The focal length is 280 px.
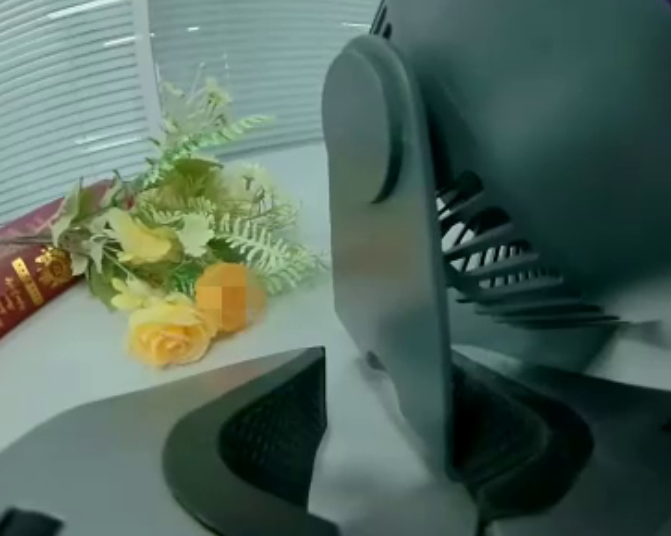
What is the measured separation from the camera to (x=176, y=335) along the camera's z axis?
130mm

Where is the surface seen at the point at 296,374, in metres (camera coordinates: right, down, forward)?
(-0.012, 0.032, 0.083)

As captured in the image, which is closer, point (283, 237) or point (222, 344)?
point (222, 344)

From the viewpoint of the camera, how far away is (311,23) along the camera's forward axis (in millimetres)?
506

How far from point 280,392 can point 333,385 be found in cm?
5.0

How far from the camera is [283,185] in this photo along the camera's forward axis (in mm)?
372

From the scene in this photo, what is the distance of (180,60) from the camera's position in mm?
458

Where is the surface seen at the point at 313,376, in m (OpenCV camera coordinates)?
(-0.008, 0.035, 0.092)

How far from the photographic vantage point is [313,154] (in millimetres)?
523

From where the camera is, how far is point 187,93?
1.640 ft

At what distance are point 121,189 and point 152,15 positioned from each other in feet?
1.78

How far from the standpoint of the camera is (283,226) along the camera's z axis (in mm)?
177

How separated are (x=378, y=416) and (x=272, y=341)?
0.07 m

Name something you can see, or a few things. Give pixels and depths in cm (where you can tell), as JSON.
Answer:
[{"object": "flowers", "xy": [183, 241], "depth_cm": 14.8}, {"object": "blinds", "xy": [6, 21]}]

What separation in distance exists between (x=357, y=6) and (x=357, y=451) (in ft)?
2.72

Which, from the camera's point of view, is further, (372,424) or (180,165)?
(180,165)

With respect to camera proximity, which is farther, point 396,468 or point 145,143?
point 145,143

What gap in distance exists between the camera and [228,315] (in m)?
0.15
